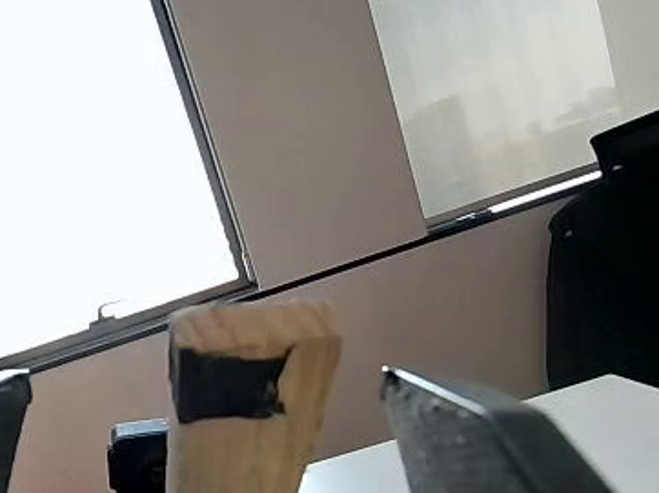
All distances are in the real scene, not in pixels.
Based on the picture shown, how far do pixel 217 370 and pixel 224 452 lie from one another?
24 millimetres

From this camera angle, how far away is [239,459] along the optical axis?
0.121m

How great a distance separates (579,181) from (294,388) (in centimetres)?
168.2

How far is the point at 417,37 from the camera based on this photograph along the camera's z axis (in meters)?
1.690

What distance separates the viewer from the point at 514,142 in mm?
1733

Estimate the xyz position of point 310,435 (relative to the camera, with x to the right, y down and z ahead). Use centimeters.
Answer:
(-0.4, 4.3, 12.3)

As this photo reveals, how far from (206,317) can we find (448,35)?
5.646 ft

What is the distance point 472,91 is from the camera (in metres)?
1.714

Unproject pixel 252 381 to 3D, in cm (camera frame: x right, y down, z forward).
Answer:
(-1.6, 2.8, 11.1)

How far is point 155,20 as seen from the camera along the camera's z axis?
1543 mm

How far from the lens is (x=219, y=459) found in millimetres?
120

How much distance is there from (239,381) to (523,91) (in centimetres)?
176.1

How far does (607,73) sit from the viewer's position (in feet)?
5.817

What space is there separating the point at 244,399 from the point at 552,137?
5.826 ft

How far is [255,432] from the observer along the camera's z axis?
0.387 feet

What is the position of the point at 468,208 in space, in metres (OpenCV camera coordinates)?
(0.378, -0.095, 1.701)

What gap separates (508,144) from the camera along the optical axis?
68.14 inches
